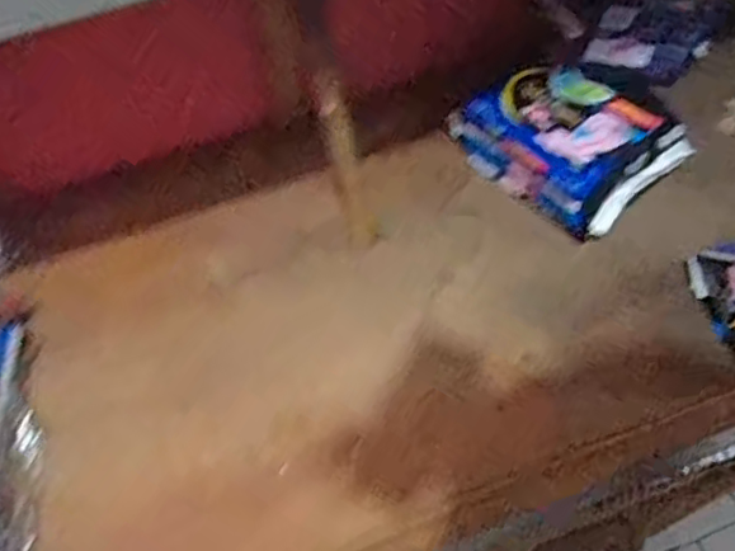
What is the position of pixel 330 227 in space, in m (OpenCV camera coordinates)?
(-0.036, -0.047, 0.748)

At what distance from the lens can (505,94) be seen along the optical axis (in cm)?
76.9

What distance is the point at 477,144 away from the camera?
79.3cm

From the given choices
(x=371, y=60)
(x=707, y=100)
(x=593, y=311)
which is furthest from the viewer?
(x=371, y=60)

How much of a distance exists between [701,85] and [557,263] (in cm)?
28.1

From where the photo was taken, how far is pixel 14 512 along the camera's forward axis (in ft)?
2.106

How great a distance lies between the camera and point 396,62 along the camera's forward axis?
0.898 metres

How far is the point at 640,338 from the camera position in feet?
2.259

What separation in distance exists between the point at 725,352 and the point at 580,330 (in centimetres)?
12.8

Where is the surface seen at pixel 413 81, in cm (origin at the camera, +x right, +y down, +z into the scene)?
(5.6, -23.4, 90.9)

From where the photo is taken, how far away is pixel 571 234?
2.456 ft

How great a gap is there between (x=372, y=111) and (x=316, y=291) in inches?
12.09

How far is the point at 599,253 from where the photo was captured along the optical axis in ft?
2.370

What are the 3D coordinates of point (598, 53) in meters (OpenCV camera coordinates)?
(0.246, -0.236, 0.788)

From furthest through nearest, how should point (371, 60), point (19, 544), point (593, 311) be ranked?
point (371, 60) > point (593, 311) > point (19, 544)

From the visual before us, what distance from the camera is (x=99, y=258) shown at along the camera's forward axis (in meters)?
0.812

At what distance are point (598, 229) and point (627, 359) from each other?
0.425 feet

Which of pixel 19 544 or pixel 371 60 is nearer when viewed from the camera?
pixel 19 544

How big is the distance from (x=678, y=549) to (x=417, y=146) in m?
0.889

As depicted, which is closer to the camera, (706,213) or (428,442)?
(428,442)

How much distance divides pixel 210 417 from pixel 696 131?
0.597 metres

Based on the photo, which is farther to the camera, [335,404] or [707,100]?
[707,100]

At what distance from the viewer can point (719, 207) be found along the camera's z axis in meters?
0.823
